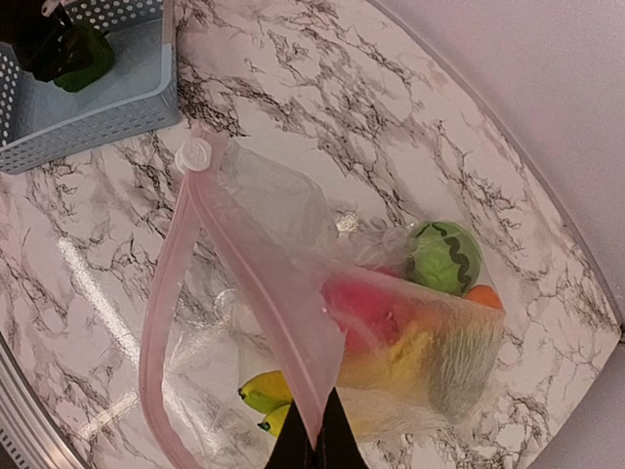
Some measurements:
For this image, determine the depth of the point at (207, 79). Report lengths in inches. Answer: About 15.0 inches.
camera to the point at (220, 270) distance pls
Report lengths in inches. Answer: About 13.6 inches.
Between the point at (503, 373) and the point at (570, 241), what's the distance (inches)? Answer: About 8.4 inches.
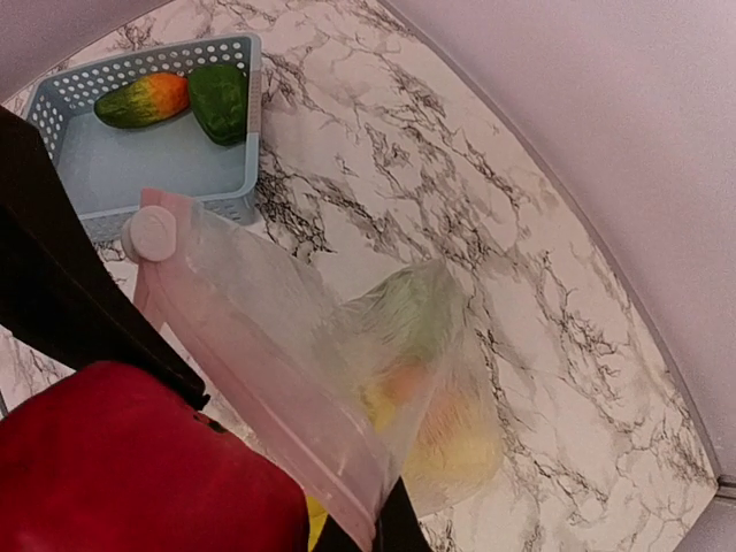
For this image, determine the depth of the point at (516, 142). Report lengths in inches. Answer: About 18.0 inches.
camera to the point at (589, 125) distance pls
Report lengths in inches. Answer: About 14.9 inches.
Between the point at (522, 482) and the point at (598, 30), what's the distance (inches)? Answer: About 18.4 inches.
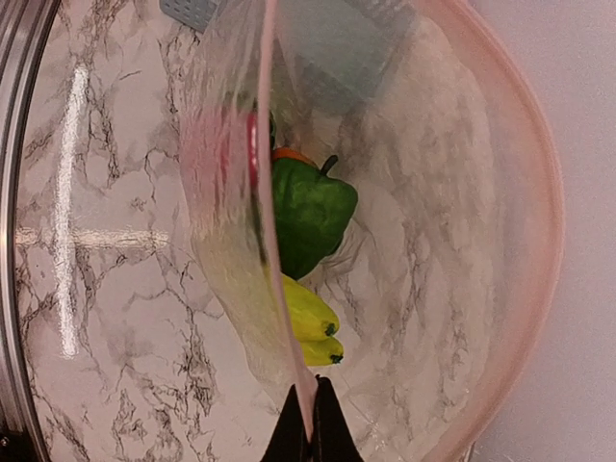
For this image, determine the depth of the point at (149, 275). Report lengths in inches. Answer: About 12.7 inches.
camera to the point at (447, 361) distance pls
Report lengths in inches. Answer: About 18.6 inches.
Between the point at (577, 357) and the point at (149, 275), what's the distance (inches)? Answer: About 24.3 inches.
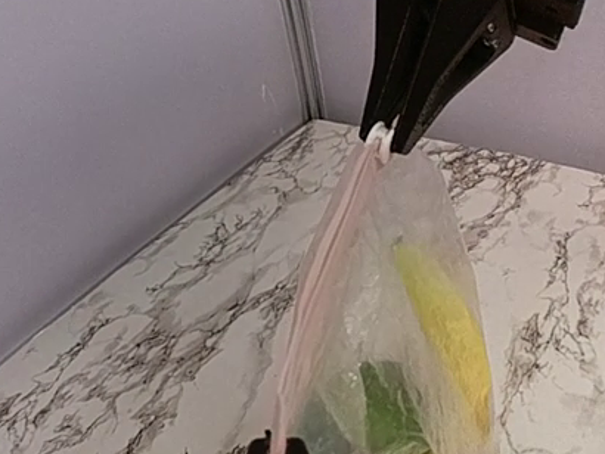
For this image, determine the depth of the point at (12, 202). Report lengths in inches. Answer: About 20.5 inches.
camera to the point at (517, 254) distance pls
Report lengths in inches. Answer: About 21.2 inches.
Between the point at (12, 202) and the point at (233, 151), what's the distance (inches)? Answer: About 14.8 inches.
